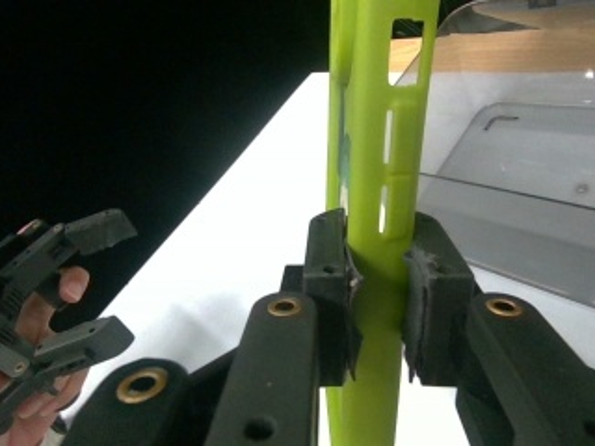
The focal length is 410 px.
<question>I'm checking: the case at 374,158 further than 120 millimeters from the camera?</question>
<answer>No</answer>
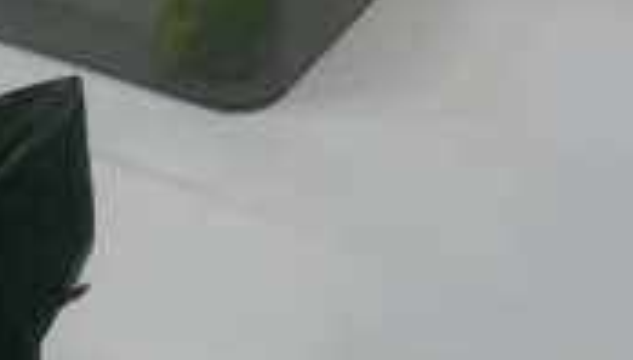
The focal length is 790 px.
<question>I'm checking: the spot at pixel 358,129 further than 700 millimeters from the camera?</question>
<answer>No</answer>
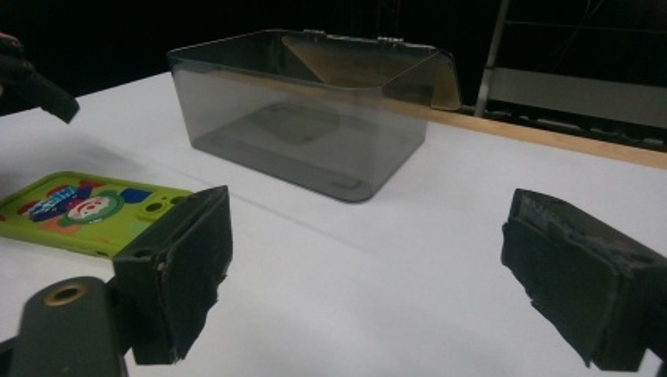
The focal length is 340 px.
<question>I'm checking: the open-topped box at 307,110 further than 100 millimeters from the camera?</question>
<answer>Yes</answer>
